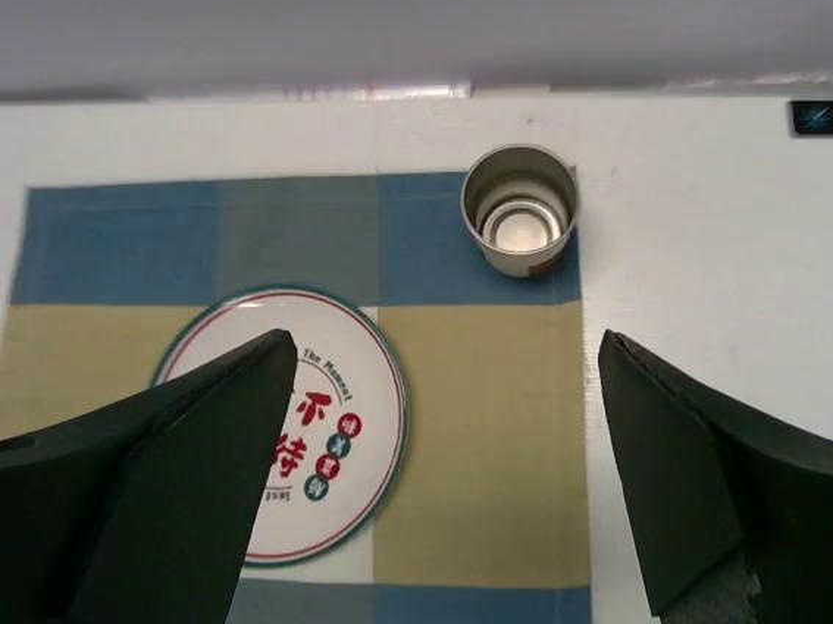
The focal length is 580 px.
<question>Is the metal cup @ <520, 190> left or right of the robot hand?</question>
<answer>Right</answer>
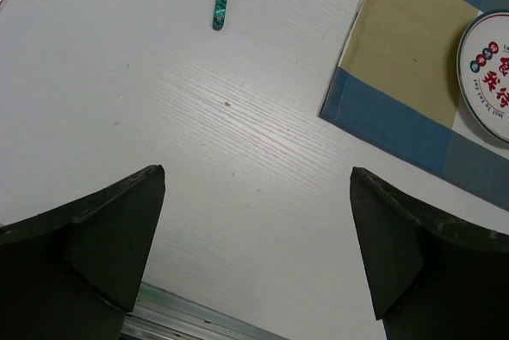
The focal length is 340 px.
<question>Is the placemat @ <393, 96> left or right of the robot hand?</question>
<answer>Right</answer>
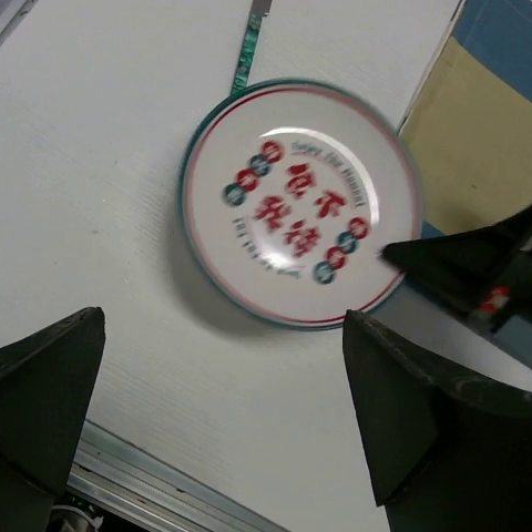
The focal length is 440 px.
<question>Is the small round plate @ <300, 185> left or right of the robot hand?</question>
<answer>Right</answer>
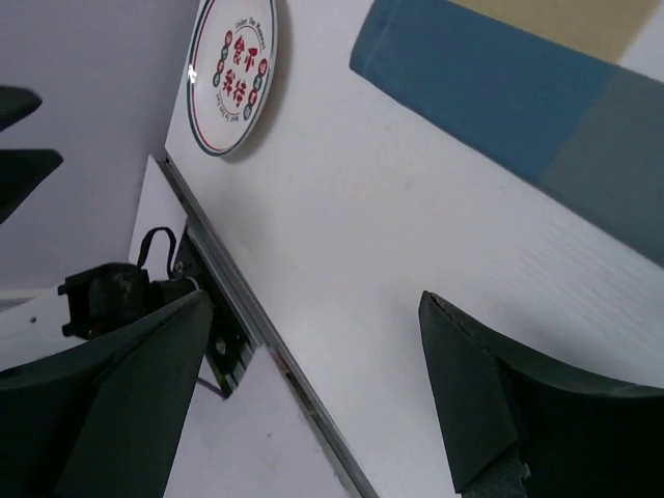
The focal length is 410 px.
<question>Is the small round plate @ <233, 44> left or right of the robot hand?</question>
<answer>Left</answer>
